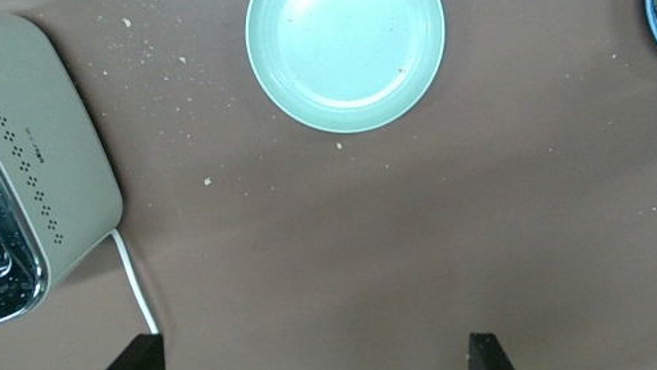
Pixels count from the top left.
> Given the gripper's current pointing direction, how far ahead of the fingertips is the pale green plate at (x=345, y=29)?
377 mm
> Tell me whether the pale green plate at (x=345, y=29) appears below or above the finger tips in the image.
above
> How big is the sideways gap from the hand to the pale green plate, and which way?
3 mm right
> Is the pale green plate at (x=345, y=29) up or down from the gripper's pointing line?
up
